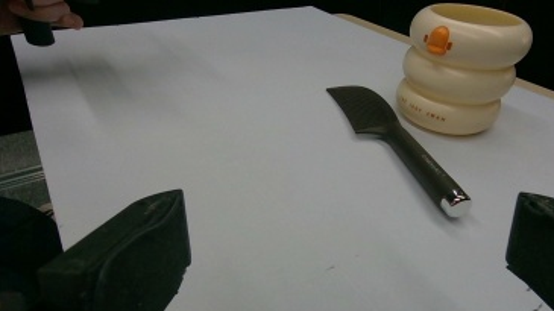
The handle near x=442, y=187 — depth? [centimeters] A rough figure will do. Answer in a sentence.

Looking through the camera, the handle near x=442, y=187 is about 23 cm away.

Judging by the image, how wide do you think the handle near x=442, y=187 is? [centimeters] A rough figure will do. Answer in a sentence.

The physical width of the handle near x=442, y=187 comes out to 2 cm.

